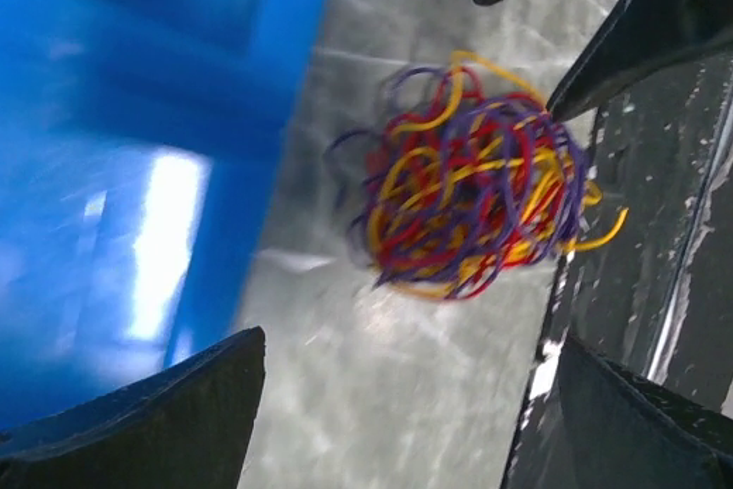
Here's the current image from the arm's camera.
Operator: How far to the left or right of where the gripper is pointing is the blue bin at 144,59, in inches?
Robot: 2 in left
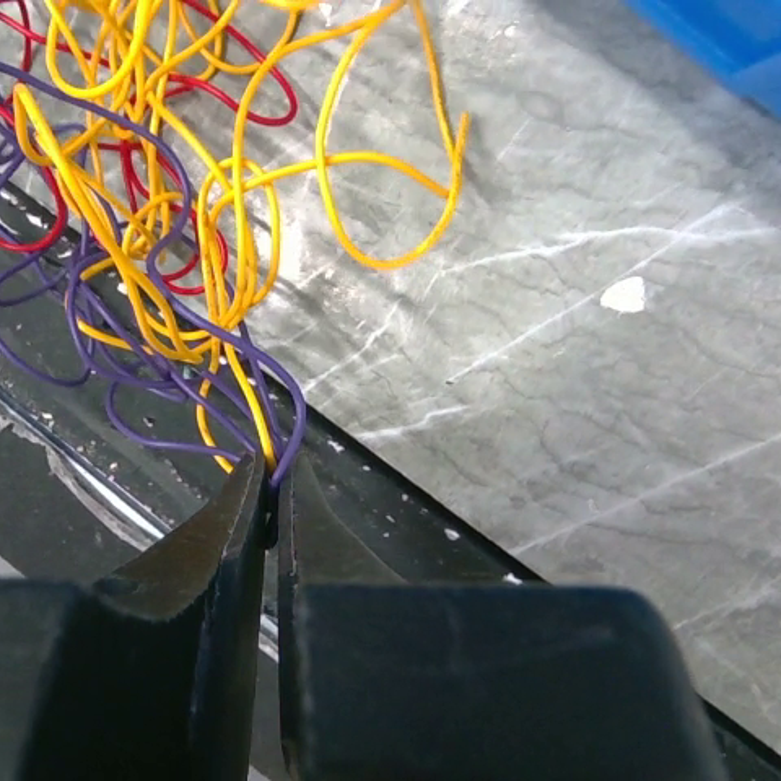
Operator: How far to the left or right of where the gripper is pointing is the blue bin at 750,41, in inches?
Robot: 3 in right
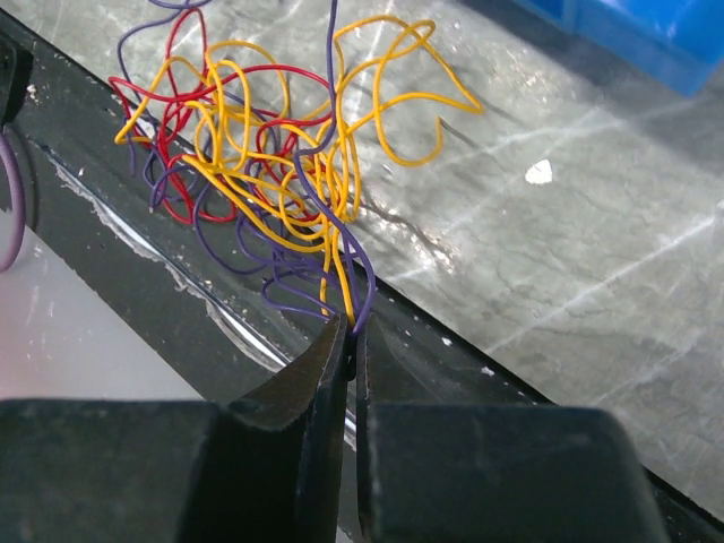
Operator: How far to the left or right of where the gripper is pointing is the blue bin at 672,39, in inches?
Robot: 3 in right
